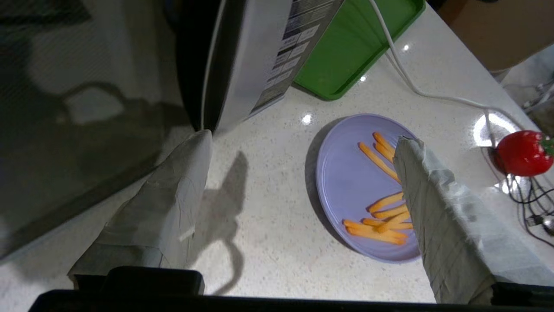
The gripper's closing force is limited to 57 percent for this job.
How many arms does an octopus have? An octopus has eight arms.
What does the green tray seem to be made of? It seems to be made of plastic.
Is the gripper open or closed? It is open.
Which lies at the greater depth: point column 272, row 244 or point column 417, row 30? point column 417, row 30
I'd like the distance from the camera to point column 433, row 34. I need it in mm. 523 mm
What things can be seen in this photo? A purple plate of fries, a green tray, a red pepper, some cables, a grey appliance-like object and the gripper's two fingers are in view.
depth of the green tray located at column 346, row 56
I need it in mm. 433 mm
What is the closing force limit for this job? 57 percent.
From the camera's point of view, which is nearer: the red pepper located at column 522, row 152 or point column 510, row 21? the red pepper located at column 522, row 152
